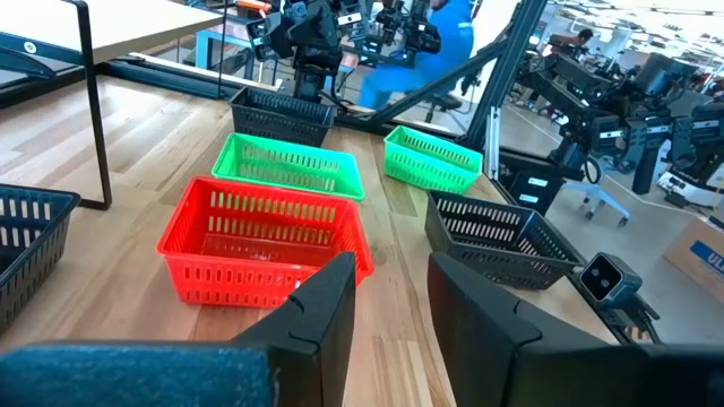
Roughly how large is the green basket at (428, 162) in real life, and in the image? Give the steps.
Actual size: about 14.3 cm
Edge pixels: (386, 148), (476, 178)
Apparent size = sqrt((476 - 386)^2 + (178 - 148)^2) = 95 px
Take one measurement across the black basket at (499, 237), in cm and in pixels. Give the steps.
Actual size: about 18.0 cm
Edge pixels: (426, 229), (581, 260)
Apparent size = sqrt((581 - 426)^2 + (260 - 229)^2) = 158 px
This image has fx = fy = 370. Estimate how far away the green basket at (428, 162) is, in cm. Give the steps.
Distance = focal length * actual size / apparent size = 370 * 14.3 / 95 = 55.7 cm
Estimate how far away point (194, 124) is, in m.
0.575
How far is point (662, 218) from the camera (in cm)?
341.5
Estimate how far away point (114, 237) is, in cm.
32.4
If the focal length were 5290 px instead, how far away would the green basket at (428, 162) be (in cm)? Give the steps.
Distance = focal length * actual size / apparent size = 5290 * 14.3 / 95 = 796.3 cm
